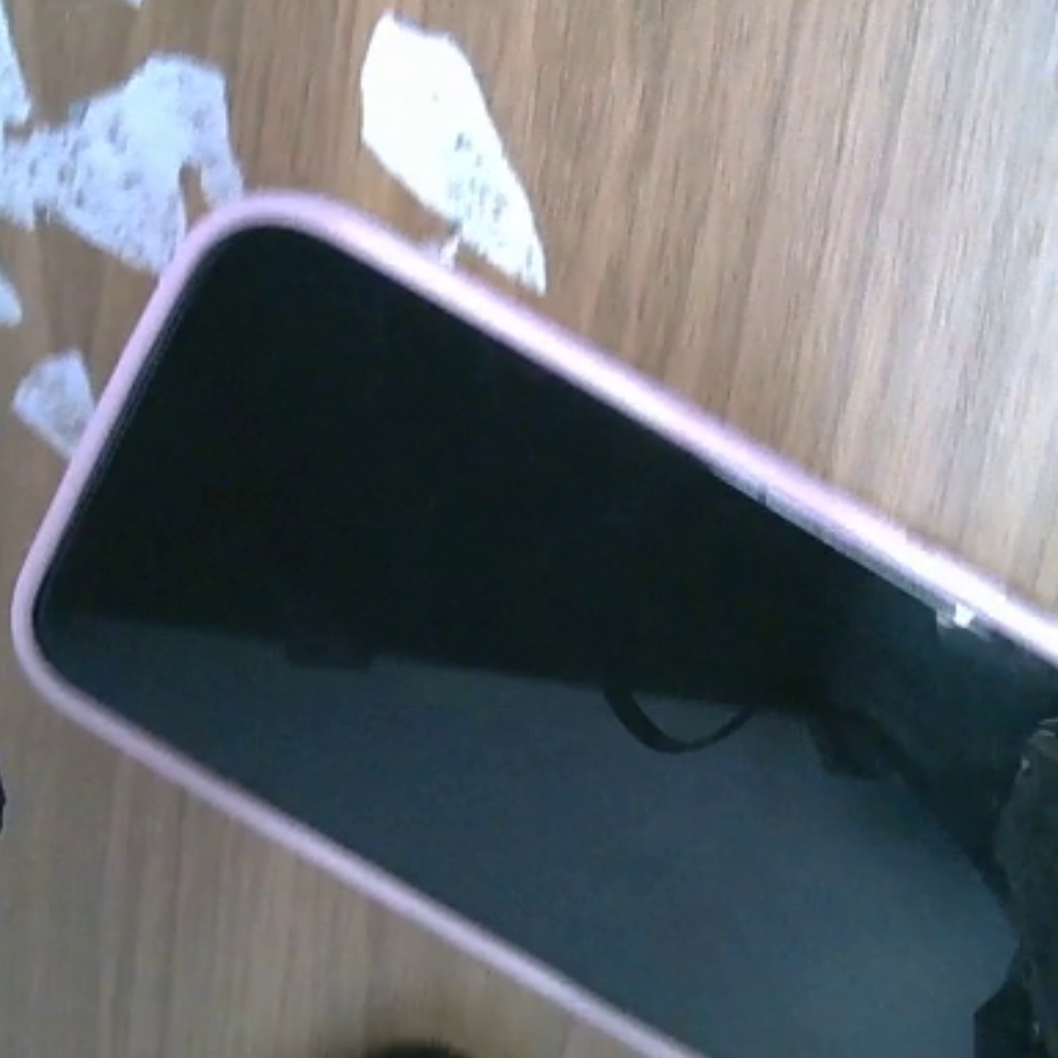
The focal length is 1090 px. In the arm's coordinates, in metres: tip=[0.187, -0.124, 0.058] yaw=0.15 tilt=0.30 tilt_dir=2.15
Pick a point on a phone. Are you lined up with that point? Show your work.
Phone: pixel (439, 563)
Going straight down, the gripper lands at: (542, 607)
Offset right in the picture ~ -0.013 m
Offset up in the picture ~ 0.005 m
Picture right, in the arm's axes = (cos(yaw), sin(yaw)) = (cos(0.15), sin(0.15)) = (0.989, 0.149)
Picture up, in the arm's axes = (-sin(yaw), cos(yaw)) = (-0.149, 0.989)
Move = offset right * picture right + offset up * picture up = -0.013 * (0.989, 0.149) + 0.005 * (-0.149, 0.989) = (-0.014, 0.003) m
Target = tip + move = (0.187, -0.124) + (-0.014, 0.003) = (0.173, -0.121) m
Distance to move = sqrt((-0.014)**2 + 0.003**2) = 0.014 m
Lined up (within 0.02 m)? 0.014 < 0.02, so yes
